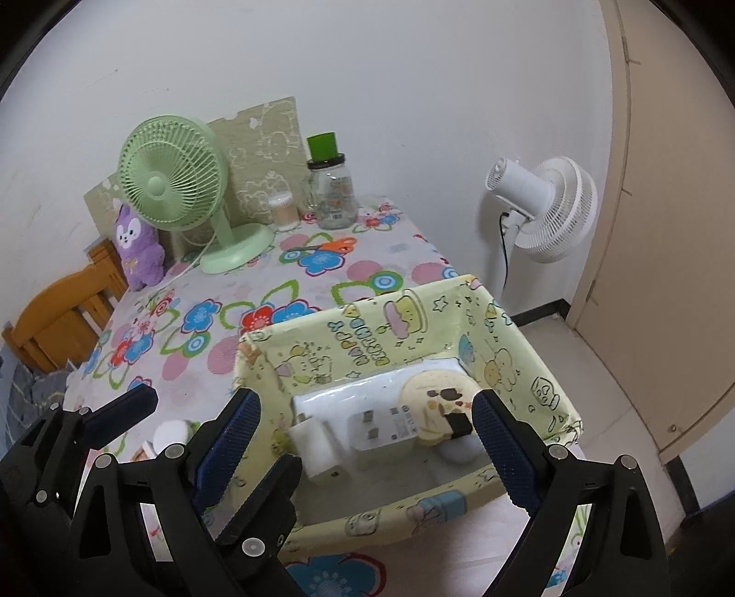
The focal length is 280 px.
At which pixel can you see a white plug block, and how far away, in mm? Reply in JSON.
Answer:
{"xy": [386, 434], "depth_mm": 172}

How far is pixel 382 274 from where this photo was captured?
0.402 metres

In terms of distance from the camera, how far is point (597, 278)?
88.4 centimetres

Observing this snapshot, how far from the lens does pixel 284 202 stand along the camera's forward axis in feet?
1.744

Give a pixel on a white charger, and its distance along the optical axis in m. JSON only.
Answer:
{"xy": [317, 443], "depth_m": 0.189}

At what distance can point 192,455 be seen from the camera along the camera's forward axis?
66mm

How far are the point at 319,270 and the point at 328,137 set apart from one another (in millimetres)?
240

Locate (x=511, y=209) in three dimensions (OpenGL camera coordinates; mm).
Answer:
(349, 252, -581)

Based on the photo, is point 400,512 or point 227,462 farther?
point 400,512

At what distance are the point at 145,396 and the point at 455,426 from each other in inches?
8.30

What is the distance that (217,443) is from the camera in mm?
73

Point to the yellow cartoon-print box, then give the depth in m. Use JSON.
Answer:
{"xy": [399, 321], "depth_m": 0.224}

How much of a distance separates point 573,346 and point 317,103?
4.480 feet

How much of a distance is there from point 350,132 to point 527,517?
699 millimetres

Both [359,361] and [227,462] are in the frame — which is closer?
[227,462]

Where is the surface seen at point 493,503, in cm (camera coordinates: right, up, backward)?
(10.1, -14.9, -17.0)

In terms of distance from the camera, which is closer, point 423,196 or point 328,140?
point 328,140

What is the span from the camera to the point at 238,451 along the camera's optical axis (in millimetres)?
85

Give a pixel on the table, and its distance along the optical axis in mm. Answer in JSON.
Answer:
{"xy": [285, 299], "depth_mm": 395}

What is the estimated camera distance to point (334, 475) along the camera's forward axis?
0.187m

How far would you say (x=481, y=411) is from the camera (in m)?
0.100
